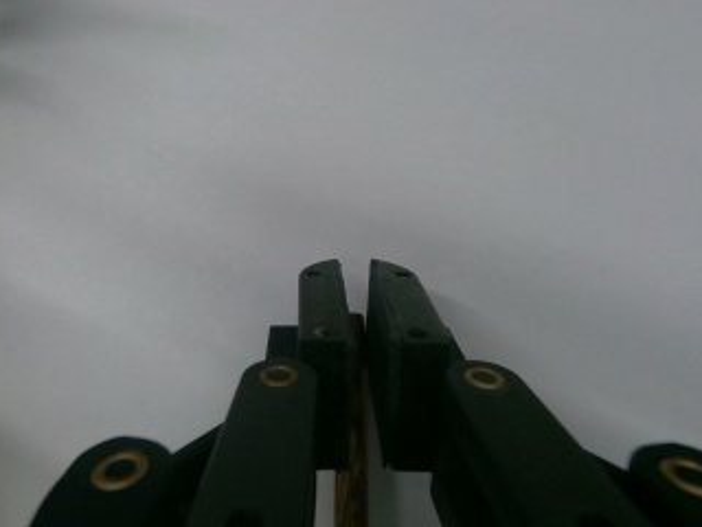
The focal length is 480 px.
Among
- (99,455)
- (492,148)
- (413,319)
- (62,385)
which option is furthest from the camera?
(492,148)

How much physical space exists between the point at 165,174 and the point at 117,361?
0.057 metres

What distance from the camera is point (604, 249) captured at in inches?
5.19

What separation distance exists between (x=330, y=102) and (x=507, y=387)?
0.112 m

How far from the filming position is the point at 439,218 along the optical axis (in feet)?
0.442

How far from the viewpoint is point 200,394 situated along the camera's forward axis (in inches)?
4.42

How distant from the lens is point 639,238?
0.438ft

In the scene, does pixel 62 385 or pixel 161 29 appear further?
pixel 161 29

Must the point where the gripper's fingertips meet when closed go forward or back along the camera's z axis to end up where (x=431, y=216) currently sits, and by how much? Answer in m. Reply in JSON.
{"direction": "forward", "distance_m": 0.022}

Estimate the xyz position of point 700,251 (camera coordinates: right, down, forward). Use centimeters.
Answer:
(9.0, -0.3, 13.2)

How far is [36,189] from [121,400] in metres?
0.072

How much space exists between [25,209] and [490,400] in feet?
0.451

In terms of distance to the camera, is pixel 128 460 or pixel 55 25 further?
pixel 55 25

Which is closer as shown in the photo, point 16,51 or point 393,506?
point 393,506

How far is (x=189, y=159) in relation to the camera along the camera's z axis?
0.141m

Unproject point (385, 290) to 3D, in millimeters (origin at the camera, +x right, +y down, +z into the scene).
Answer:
(6, 5, 87)

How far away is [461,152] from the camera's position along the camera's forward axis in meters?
0.144

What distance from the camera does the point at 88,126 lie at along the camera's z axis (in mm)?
145

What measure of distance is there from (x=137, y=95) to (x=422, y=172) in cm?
9.6

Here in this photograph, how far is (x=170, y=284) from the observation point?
0.124 meters

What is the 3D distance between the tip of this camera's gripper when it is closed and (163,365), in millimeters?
49

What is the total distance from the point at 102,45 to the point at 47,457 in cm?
13.6

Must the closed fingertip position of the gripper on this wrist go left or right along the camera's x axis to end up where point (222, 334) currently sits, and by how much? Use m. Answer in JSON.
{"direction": "left", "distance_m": 0.031}

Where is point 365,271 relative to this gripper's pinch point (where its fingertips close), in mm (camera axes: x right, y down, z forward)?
(5, -4, 15)

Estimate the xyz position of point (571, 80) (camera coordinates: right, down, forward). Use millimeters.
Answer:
(69, -58, 157)

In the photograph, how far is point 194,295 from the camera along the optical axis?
0.123 meters

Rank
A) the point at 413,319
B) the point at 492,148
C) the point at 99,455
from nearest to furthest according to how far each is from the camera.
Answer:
the point at 99,455 → the point at 413,319 → the point at 492,148
